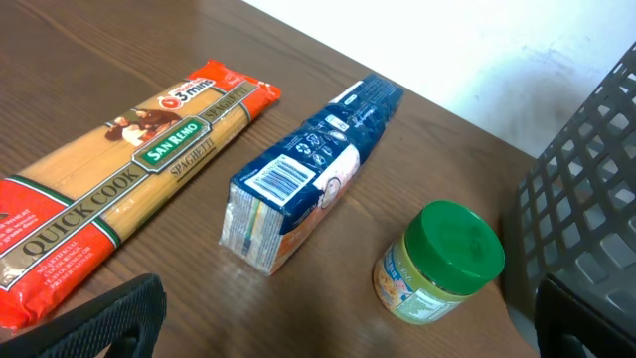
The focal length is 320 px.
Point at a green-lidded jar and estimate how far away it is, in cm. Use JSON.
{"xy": [435, 267], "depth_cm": 21.5}
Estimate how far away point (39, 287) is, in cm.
17.6
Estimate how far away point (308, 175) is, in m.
0.234
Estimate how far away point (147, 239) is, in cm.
24.0
